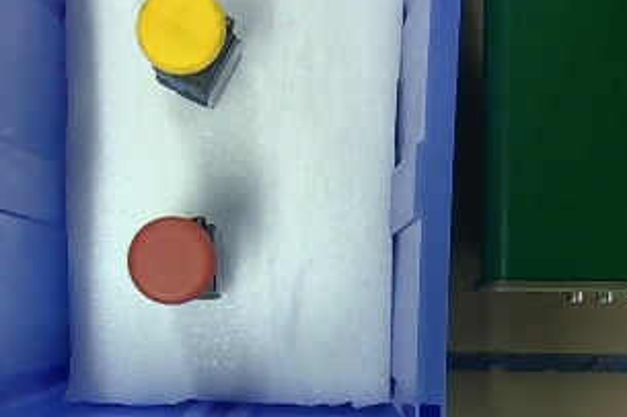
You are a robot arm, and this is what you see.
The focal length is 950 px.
The real width of the red button at x=173, y=257 is roughly 3.8 centimetres.
The z-distance from the camera to the red button at x=173, y=257 is 41.2 centimetres.
A straight line from the red button at x=173, y=257 to the yellow button at x=183, y=21 would be 10.2 centimetres long.
